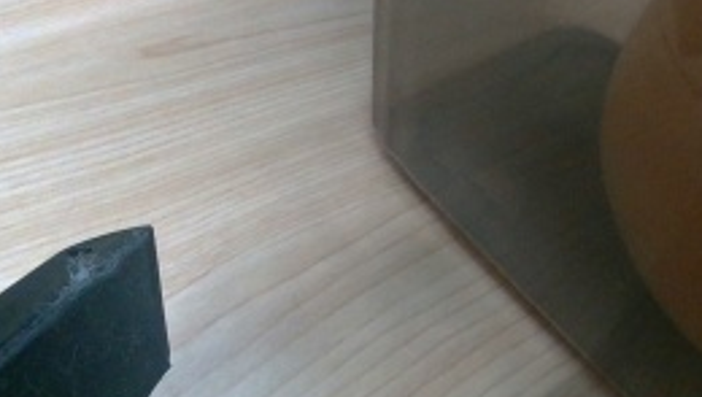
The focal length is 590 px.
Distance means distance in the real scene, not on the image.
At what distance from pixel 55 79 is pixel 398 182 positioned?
0.390 ft

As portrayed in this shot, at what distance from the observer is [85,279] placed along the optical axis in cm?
7.5

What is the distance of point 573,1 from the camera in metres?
0.095

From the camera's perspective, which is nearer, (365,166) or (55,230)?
(55,230)

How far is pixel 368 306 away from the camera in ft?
0.521

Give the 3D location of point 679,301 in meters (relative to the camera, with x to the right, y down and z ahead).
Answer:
(0.059, 0.019, 0.100)

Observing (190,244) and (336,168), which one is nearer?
(190,244)

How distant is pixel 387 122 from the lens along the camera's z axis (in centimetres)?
18.0

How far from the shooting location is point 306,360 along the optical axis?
0.487 feet

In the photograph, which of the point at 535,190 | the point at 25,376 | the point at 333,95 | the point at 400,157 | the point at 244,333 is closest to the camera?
the point at 25,376

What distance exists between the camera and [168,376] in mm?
145

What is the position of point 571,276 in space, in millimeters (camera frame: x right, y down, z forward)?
(52, 18, 133)

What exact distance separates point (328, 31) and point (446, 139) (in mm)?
92

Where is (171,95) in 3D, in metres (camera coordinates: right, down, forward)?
(-0.059, -0.034, 0.202)

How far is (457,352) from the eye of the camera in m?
0.152

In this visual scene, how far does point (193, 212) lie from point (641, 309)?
12.2cm

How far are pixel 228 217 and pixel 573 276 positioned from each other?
0.320 ft

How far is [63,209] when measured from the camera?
173mm

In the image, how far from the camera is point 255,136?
194 millimetres

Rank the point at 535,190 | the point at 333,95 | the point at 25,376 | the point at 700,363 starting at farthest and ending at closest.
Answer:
the point at 333,95 > the point at 535,190 > the point at 700,363 > the point at 25,376

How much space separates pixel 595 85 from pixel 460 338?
8.1cm

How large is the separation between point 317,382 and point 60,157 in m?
0.105
